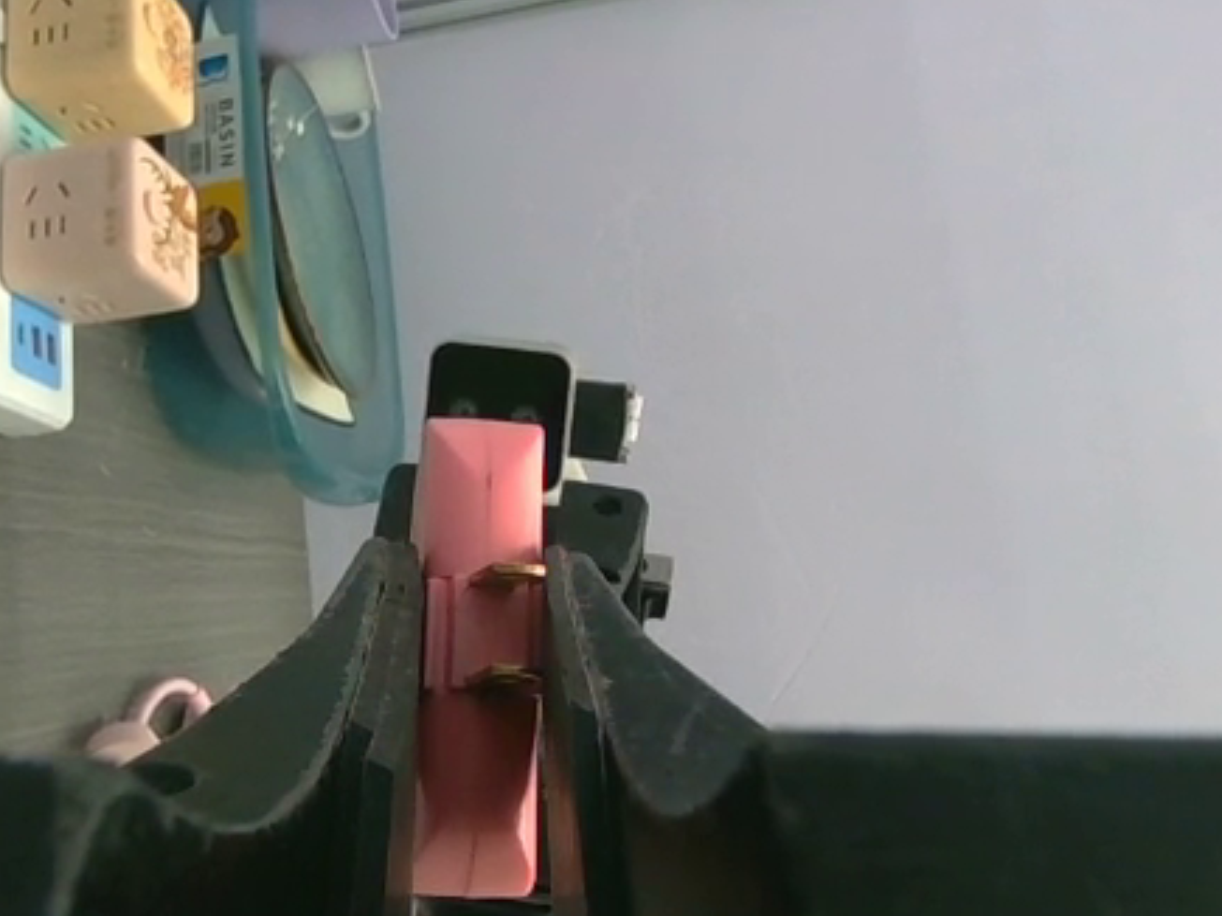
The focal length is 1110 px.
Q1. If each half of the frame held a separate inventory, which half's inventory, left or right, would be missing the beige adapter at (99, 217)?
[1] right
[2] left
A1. 1

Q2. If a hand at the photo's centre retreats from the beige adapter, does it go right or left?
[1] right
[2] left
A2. 1

